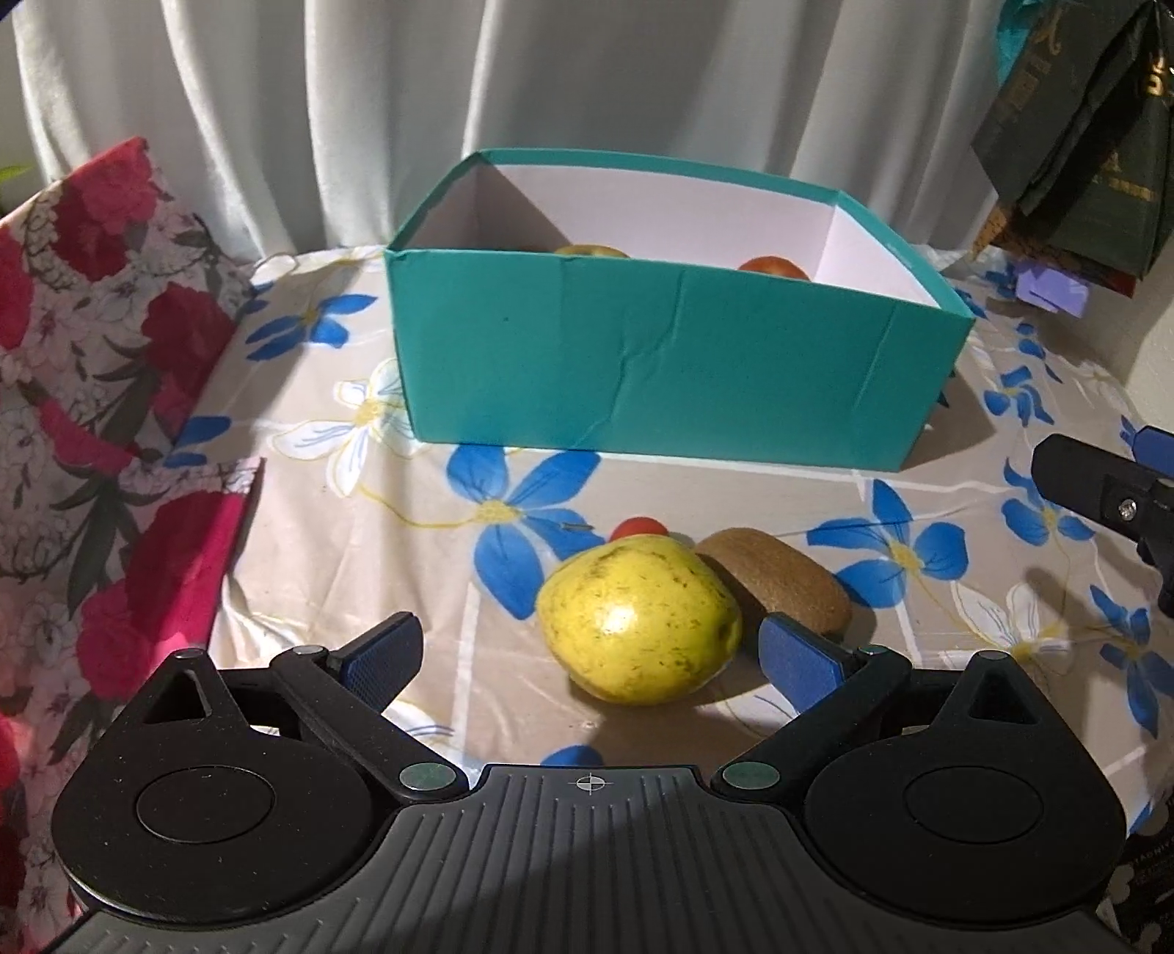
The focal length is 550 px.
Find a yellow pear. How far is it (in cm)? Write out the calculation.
Pixel: (637, 621)
Edges: (568, 673), (708, 568)
Size in pixels = sqrt((708 - 568)^2 + (673 - 568)^2) = 175 px
Real size: about 5.7 cm
Depth = focal length * real size / size in pixels = 550 * 5.7 / 175 = 17.9 cm
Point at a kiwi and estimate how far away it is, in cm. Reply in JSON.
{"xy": [768, 574], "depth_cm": 19.9}
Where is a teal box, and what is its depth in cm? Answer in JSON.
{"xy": [674, 352], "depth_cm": 23.9}
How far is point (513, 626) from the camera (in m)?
0.216
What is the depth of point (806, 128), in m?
0.454
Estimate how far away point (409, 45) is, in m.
0.324
